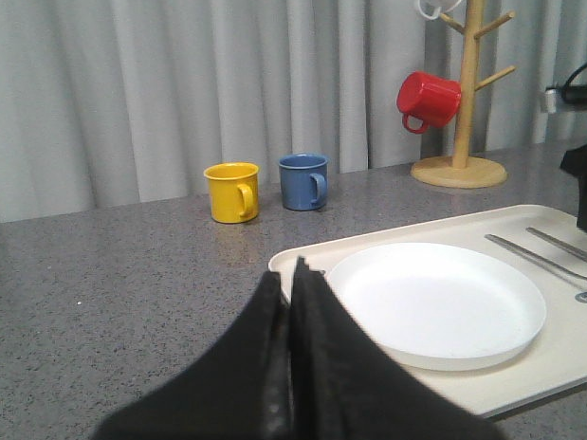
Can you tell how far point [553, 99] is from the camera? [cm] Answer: 48.2 cm
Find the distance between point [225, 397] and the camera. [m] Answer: 0.064 m
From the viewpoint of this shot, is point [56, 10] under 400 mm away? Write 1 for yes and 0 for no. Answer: 0
